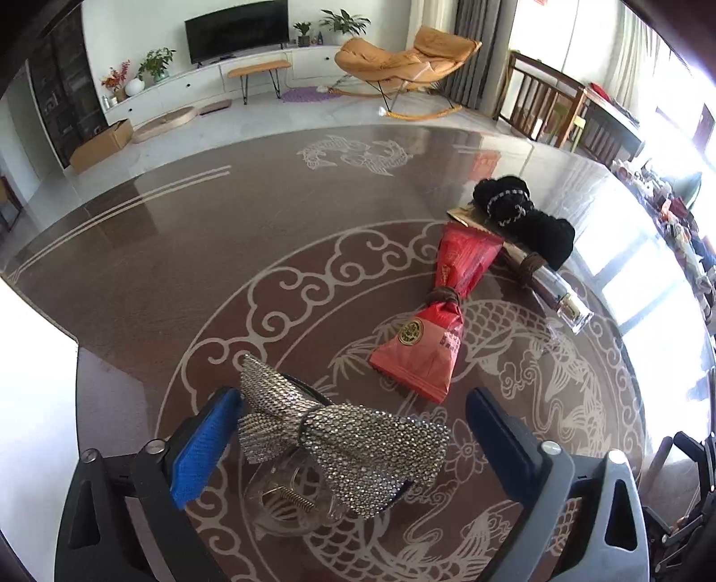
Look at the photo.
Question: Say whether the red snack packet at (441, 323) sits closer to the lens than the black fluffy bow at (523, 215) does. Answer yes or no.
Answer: yes

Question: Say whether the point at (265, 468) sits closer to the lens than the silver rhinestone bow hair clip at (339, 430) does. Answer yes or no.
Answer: no

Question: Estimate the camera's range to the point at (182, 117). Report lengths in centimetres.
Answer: Approximately 147.1 cm.

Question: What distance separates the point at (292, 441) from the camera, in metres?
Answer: The point at (292, 441) sits about 0.095 m away.

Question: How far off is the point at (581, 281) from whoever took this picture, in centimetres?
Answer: 18.5 cm from the camera.

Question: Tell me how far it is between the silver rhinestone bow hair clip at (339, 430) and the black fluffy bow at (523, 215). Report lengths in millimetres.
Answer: Looks like 195 mm.

